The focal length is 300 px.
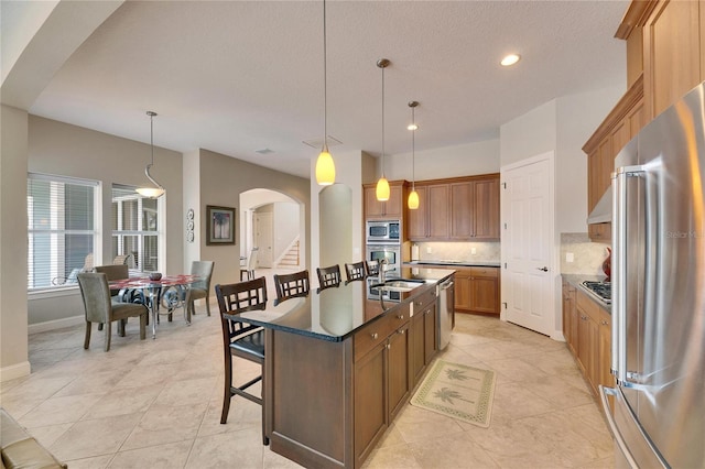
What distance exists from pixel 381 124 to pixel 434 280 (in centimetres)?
262

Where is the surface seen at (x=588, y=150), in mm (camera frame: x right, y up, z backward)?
(2766, 986, -3467)

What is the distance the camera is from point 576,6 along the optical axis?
2250 mm

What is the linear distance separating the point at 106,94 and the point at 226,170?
2.83m

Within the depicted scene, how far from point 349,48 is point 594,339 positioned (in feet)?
10.5

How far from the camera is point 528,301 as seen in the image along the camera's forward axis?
4.24m

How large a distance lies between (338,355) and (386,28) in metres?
2.53

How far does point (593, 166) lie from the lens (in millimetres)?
3342

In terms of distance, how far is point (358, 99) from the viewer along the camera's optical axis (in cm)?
374

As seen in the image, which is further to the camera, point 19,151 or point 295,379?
point 19,151

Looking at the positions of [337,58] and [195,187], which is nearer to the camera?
[337,58]

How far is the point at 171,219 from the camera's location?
5.91 m

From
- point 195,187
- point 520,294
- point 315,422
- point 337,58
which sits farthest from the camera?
point 195,187

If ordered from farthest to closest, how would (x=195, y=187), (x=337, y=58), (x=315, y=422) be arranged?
(x=195, y=187), (x=337, y=58), (x=315, y=422)

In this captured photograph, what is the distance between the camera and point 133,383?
2.79m

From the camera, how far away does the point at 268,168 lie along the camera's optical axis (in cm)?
745

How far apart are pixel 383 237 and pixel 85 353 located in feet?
15.1

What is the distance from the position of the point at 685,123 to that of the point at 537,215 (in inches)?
146

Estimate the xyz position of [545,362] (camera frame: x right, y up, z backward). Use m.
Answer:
(2.07, -1.38, -3.18)

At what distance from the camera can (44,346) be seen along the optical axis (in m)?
3.71

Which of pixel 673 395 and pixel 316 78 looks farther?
pixel 316 78

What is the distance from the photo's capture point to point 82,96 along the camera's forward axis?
363cm

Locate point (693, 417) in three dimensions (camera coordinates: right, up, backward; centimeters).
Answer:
(84, -45, -73)
